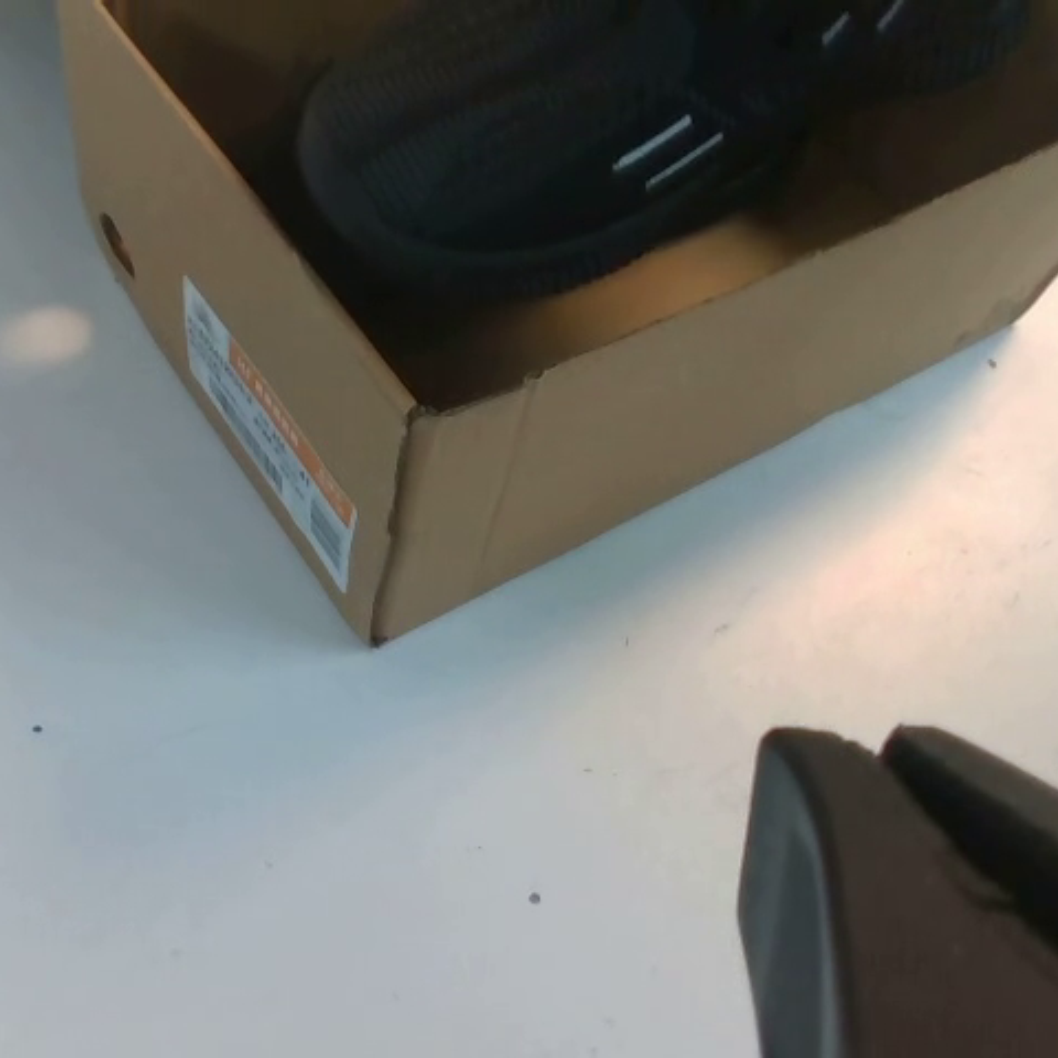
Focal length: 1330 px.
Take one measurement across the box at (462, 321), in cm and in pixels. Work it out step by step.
True size: about 33.7 cm
Endpoints: (148, 321), (1010, 321)
Size in the image = 1010 - 148 = 862 px
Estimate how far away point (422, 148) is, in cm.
41.8
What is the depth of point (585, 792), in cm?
42.4
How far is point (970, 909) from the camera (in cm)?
8.2
